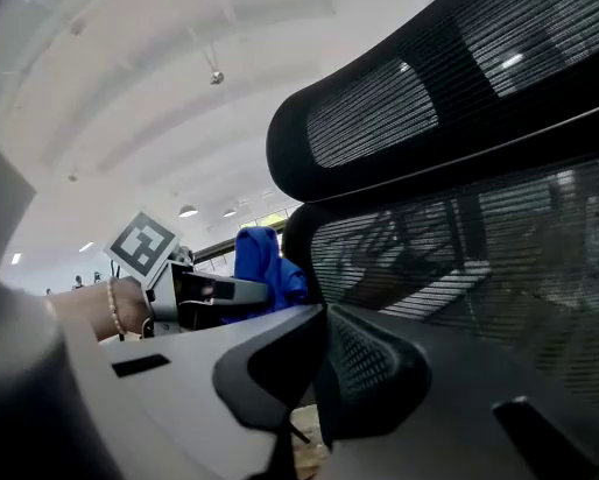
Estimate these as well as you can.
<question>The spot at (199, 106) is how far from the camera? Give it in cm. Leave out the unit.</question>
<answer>262.8</answer>
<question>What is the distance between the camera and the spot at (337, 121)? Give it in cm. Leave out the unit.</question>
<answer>14.0</answer>
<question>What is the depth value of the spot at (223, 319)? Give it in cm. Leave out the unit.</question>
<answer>20.8</answer>
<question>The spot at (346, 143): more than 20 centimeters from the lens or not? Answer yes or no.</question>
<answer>No</answer>
